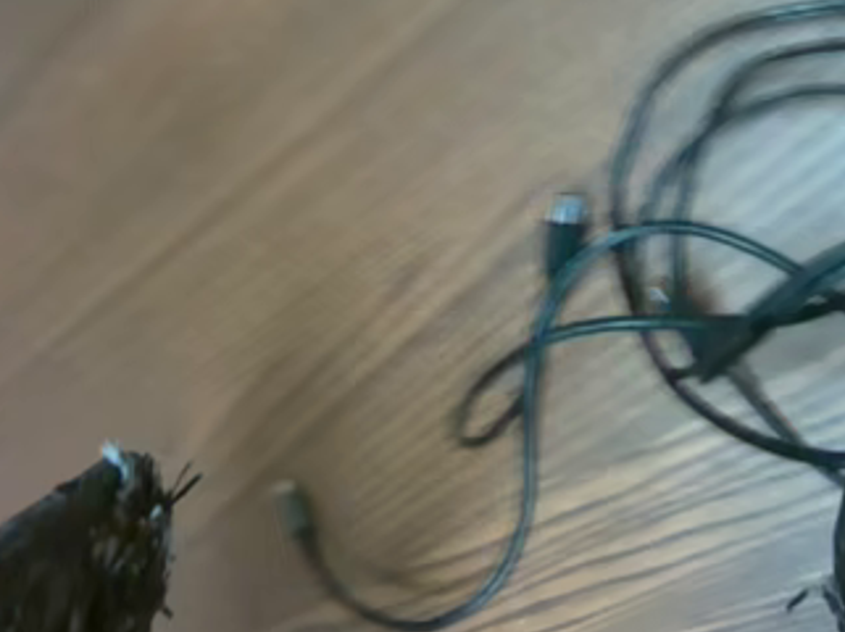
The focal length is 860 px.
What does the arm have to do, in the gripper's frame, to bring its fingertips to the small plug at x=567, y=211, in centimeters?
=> 2.0 right, 9.1 down, 26.2 forward
